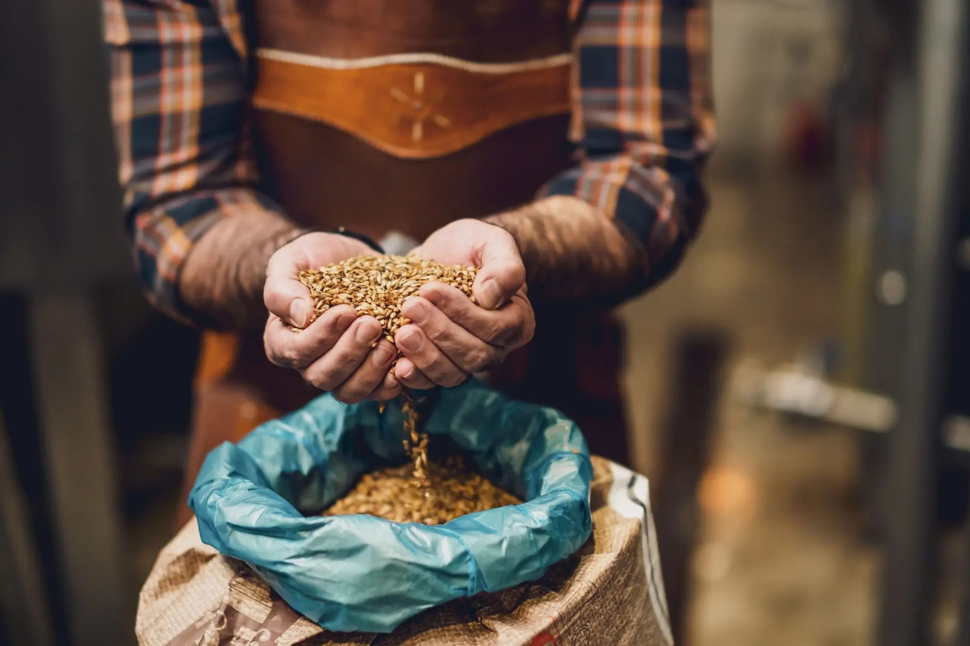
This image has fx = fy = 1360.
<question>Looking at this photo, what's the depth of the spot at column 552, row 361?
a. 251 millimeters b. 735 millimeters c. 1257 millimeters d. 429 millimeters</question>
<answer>c. 1257 millimeters</answer>
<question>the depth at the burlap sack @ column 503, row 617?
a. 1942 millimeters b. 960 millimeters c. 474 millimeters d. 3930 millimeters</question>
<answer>b. 960 millimeters</answer>
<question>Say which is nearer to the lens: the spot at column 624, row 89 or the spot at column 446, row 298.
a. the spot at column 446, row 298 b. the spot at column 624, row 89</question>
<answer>a. the spot at column 446, row 298</answer>
